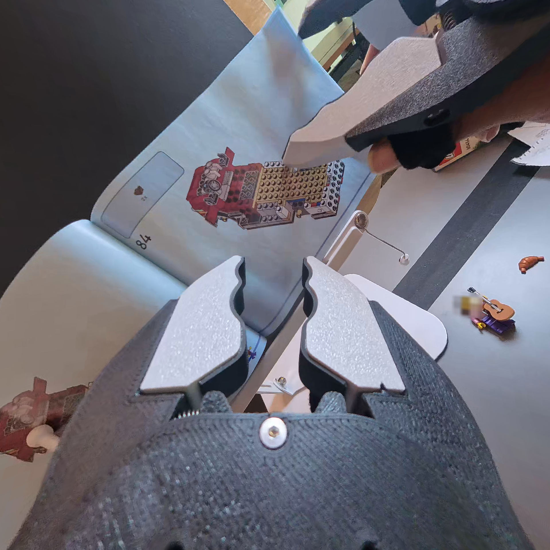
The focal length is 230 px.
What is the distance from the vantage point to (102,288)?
11.6 centimetres

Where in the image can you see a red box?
(452, 157)

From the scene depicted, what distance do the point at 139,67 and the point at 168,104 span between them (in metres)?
0.024

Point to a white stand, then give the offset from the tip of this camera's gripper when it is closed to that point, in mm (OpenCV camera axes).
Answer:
[402,309], offset (152, 50, 130)

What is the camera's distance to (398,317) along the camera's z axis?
272mm

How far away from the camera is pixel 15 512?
108 mm

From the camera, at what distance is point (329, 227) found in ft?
0.539

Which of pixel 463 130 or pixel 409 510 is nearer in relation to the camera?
pixel 409 510

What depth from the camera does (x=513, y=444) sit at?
17.1 centimetres

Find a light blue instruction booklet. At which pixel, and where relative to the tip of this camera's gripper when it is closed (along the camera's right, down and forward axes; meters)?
(253, 119), offset (-0.014, -0.095, 0.010)

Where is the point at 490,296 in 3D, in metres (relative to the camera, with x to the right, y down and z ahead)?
(0.214, 0.021, 0.229)

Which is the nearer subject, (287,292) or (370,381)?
(370,381)

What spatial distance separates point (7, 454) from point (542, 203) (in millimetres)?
463

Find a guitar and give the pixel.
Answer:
(491, 312)

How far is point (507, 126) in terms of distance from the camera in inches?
12.15

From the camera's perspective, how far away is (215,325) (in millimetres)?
81

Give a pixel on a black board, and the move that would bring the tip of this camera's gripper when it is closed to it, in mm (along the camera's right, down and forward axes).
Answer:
[89,89], offset (-103, -94, -16)

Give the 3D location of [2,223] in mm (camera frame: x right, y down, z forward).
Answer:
(-134, -26, 114)

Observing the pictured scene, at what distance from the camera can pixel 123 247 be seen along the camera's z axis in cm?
12.9

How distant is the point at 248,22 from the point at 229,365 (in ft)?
0.714

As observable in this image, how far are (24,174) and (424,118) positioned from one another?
0.189m

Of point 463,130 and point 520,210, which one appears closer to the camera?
point 463,130
